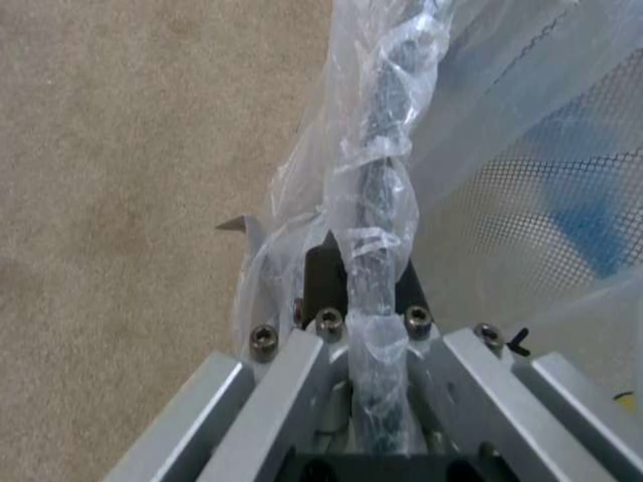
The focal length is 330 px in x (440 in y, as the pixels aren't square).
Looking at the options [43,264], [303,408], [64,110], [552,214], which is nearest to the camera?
[303,408]

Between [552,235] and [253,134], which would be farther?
[253,134]

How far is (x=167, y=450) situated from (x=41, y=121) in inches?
19.76

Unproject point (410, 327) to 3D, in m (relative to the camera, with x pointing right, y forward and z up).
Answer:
(0.026, 0.097, -0.019)

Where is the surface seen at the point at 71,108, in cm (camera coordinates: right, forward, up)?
(-33.2, 42.5, 13.4)

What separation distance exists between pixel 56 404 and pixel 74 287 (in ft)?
0.31

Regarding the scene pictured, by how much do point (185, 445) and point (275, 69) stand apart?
0.53 m

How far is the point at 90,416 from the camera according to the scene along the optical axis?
0.34 metres

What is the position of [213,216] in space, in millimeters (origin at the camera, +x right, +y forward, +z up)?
(-146, 437, 28)

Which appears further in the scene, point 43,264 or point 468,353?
point 43,264

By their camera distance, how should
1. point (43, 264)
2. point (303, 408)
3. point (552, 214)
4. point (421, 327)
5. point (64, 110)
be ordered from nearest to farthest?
1. point (303, 408)
2. point (421, 327)
3. point (552, 214)
4. point (43, 264)
5. point (64, 110)

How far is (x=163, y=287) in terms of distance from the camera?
397 millimetres

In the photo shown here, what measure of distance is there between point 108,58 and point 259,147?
0.23 m

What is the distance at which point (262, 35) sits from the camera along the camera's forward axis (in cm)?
54.2

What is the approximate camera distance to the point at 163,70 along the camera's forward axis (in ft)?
1.56

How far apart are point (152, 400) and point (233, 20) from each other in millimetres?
447

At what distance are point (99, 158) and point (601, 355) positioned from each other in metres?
0.53

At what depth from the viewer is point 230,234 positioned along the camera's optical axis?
0.44 m

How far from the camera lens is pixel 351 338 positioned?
3.72 inches

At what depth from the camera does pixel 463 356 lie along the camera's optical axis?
0.08 m

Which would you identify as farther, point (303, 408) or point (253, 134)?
point (253, 134)

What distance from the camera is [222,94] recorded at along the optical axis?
49.1cm

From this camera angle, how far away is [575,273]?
20.8 cm
